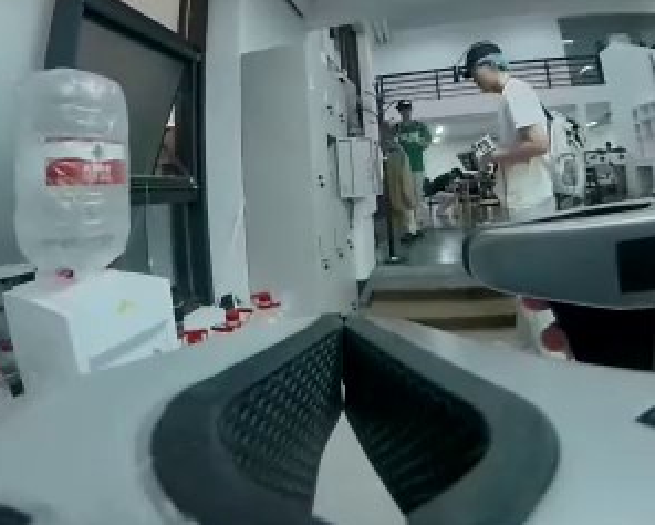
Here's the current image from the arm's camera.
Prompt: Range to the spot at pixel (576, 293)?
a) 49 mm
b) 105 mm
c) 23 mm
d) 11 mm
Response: b) 105 mm

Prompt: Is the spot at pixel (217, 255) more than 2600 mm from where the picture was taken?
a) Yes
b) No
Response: b) No

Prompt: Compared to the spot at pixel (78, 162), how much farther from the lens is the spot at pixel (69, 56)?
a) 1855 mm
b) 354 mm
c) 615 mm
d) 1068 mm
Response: b) 354 mm

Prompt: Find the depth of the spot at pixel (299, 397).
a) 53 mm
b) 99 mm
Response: b) 99 mm

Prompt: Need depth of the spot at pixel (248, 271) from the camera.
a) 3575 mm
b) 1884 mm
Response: b) 1884 mm

